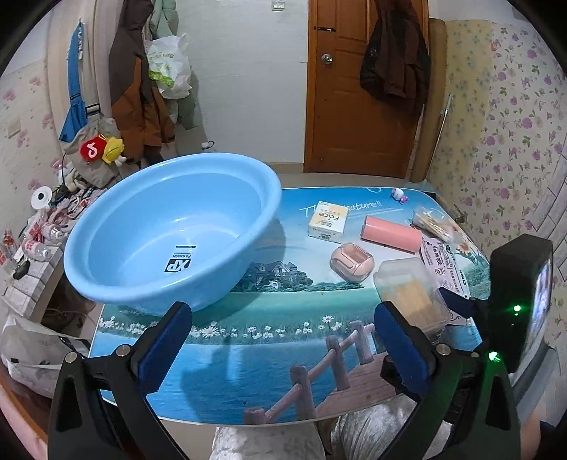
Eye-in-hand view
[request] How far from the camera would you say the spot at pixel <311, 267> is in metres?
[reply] 0.258 metres
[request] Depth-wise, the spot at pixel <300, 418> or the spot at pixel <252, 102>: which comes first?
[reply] the spot at pixel <300, 418>
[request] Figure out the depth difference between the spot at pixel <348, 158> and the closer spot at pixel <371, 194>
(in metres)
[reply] 1.159 metres
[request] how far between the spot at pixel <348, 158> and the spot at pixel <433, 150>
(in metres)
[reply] 0.683 metres
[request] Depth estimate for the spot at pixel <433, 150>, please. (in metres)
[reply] 1.203 metres
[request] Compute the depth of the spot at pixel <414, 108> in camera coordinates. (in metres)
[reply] 1.111 metres
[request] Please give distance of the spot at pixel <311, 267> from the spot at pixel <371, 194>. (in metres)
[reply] 0.232 metres
